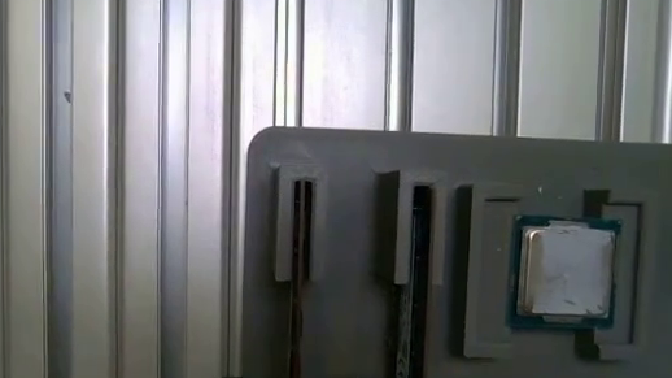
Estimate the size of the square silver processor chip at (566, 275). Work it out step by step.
Real span: about 3.1 cm
Opposite edges: (563, 317), (570, 222)
Span in the image = sqrt((570 - 563)^2 + (317 - 222)^2) = 95 px
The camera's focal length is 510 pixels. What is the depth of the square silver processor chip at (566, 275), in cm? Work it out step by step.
Distance from the camera = focal length * real span / span in the image = 510 * 3.1 / 95 = 16.6 cm
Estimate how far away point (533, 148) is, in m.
0.176
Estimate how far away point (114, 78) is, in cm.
17.6
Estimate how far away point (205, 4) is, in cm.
17.6
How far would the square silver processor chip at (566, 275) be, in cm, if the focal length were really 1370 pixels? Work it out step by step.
Distance from the camera = focal length * real span / span in the image = 1370 * 3.1 / 95 = 44.7 cm
